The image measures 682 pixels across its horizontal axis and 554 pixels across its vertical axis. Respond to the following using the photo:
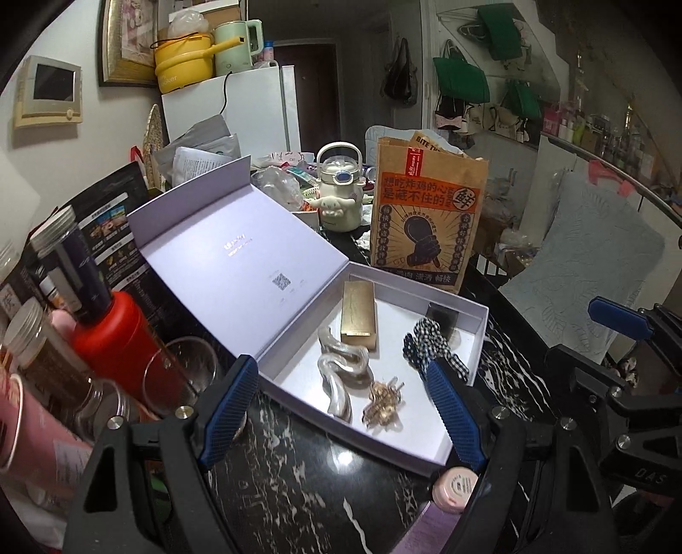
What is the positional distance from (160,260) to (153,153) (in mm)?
369

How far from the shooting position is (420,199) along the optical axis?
1.044ft

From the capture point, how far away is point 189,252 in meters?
0.298

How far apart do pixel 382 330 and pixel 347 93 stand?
357.7cm

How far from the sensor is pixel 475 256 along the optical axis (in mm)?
1473

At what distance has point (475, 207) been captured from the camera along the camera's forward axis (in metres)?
0.310

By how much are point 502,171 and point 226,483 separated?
248.6 cm

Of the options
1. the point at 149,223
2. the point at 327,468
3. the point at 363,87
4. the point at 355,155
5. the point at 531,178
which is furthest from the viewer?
the point at 363,87

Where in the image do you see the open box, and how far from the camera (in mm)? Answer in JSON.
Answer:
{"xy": [478, 308], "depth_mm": 319}

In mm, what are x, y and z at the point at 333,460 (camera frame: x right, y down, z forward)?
(-7, 182, 234)

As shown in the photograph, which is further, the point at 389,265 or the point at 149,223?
the point at 389,265

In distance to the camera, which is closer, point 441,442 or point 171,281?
point 441,442

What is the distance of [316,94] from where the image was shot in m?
2.927

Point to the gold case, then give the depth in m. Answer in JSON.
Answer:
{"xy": [358, 314], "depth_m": 0.339}

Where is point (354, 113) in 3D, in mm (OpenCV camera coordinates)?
(190, -2232, 2793)

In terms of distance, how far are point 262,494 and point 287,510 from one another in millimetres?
31

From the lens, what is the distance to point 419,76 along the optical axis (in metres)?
1.461

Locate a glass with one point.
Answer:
(179,375)

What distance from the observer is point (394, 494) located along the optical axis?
7.89 inches

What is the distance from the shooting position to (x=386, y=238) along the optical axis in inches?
14.30
